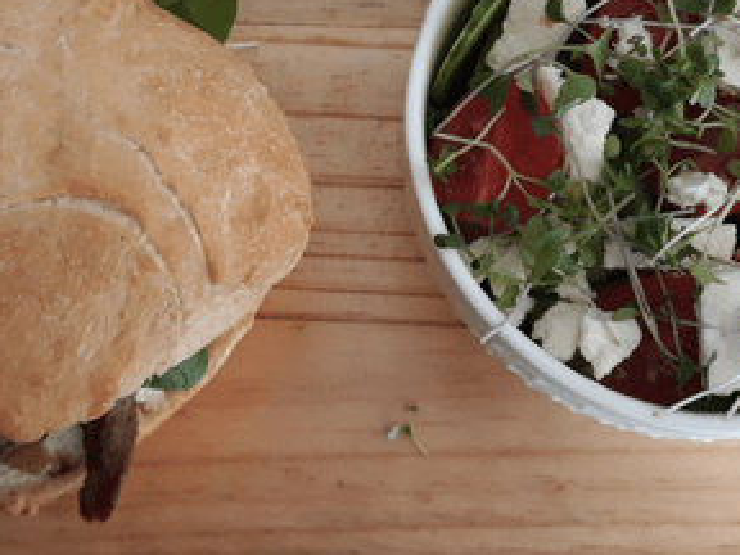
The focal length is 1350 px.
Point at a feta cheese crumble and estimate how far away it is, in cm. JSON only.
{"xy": [733, 327], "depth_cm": 26.6}
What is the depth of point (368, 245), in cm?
33.7
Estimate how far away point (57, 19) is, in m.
0.255
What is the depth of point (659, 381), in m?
0.284
